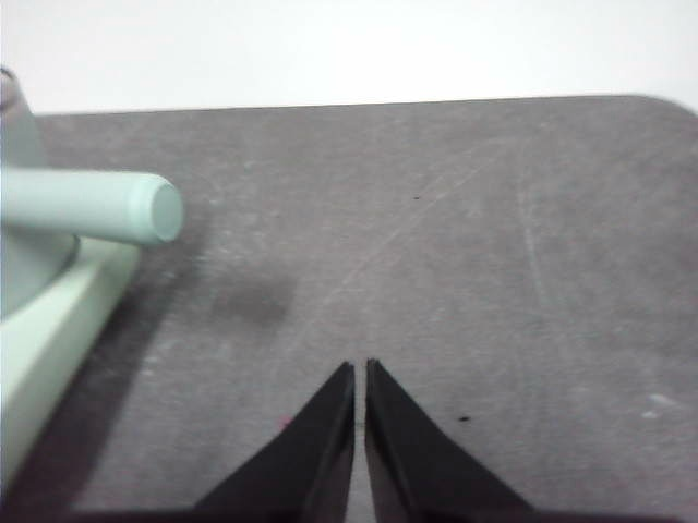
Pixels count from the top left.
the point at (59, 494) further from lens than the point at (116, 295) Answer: no
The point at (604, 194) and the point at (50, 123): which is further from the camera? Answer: the point at (50, 123)
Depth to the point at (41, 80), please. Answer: 0.667 metres
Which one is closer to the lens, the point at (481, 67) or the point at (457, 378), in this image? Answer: the point at (457, 378)
